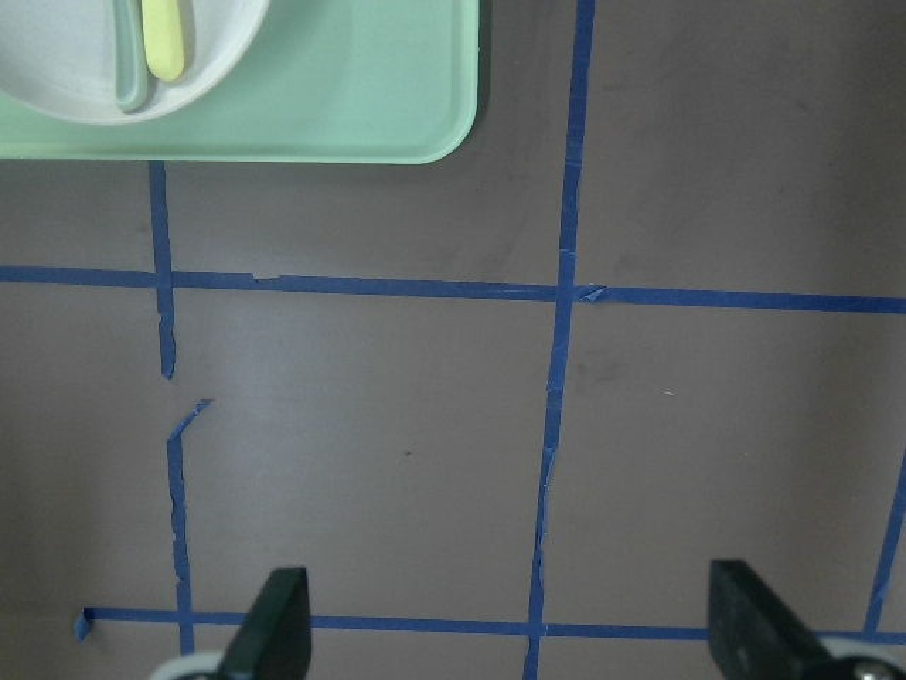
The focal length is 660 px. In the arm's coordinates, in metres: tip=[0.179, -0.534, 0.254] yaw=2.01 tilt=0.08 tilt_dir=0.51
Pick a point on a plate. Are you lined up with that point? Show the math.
Plate: pixel (54, 41)
Where the gripper would land: (475, 359)
Gap right in the image ≈ -0.231 m
Gap up in the image ≈ 0.191 m
Image right, in the arm's axes = (cos(yaw), sin(yaw)) = (cos(2.01), sin(2.01)) = (-0.425, 0.905)
Image up, in the arm's axes = (-sin(yaw), cos(yaw)) = (-0.905, -0.425)
Move = gap right · image right + gap up · image up = -0.231 · (-0.425, 0.905) + 0.191 · (-0.905, -0.425) = (-0.075, -0.290) m
Target = tip + move = (0.179, -0.534) + (-0.075, -0.290) = (0.104, -0.824) m
Distance to move = √((-0.075)² + (-0.290)²) = 0.300 m
Lined up (within 0.02 m)? 0.300 ≥ 0.02, so no
